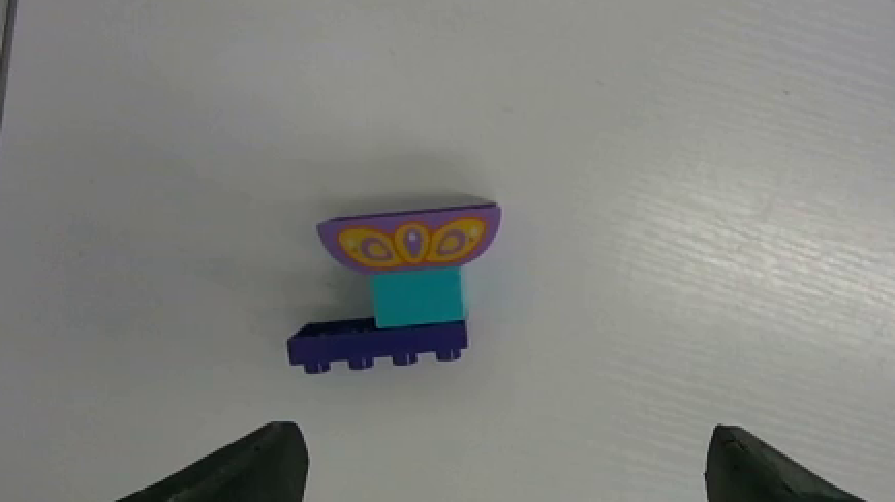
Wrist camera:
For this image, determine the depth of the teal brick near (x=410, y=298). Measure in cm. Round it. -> 28
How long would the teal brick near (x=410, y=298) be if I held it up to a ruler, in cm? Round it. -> 3
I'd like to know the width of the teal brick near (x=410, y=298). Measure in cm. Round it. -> 2
